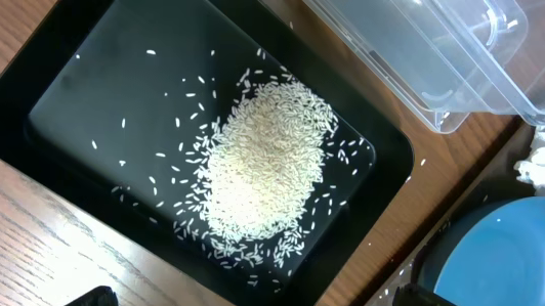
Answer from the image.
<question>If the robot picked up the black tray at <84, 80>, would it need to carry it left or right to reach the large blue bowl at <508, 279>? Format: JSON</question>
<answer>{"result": "right"}</answer>
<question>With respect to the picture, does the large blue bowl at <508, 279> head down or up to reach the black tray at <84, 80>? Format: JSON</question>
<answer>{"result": "up"}</answer>
